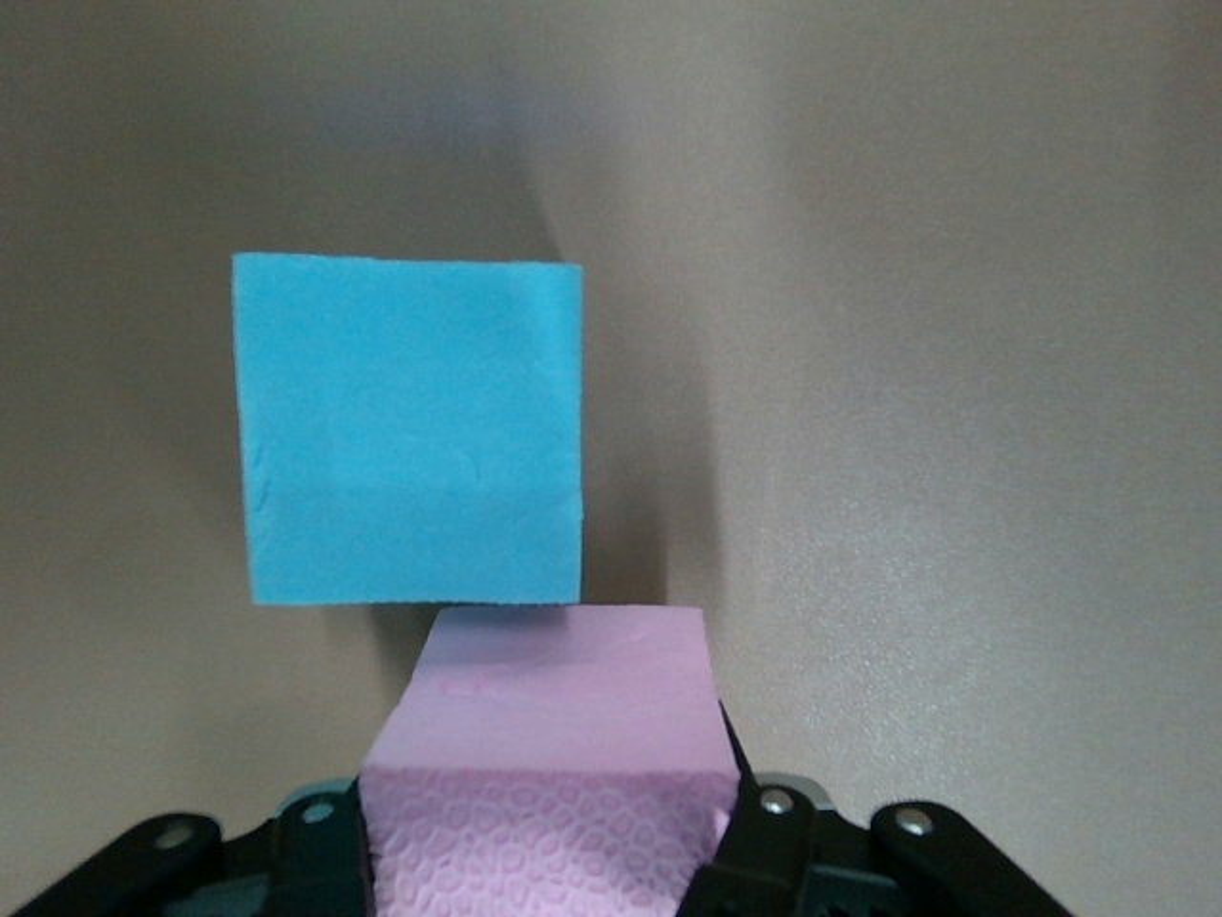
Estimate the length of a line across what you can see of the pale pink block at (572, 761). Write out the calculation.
Real size ~ 5.7 cm
Edge pixels: (367, 761), (734, 761)
Size in the image = 734 - 367 = 367 px
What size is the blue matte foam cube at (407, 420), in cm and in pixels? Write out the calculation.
Real size ~ 5.8 cm
Edge pixels: (407, 262), (407, 600)
Size in the image = 600 - 262 = 338 px
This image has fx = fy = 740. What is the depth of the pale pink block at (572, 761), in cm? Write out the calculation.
Distance from the camera = focal length * real size / size in the image = 740 * 5.7 / 367 = 11.5 cm
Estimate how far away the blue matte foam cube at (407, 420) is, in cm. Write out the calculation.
Distance from the camera = focal length * real size / size in the image = 740 * 5.8 / 338 = 12.7 cm
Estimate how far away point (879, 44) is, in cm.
17.2
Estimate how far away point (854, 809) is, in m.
0.20
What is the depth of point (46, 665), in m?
0.20
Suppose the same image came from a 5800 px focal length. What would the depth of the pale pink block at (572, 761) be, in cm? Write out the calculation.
Distance from the camera = focal length * real size / size in the image = 5800 * 5.7 / 367 = 90.1 cm
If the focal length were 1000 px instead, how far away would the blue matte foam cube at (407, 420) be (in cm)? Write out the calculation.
Distance from the camera = focal length * real size / size in the image = 1000 * 5.8 / 338 = 17.2 cm
